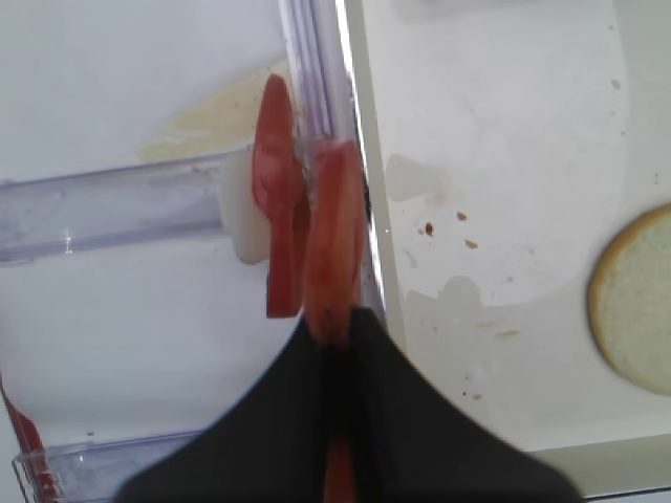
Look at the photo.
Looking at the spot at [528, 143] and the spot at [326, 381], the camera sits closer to the spot at [326, 381].
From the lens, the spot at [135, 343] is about 246 millimeters away.
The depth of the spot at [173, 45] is 213 millimeters.
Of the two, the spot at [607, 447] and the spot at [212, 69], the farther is the spot at [607, 447].
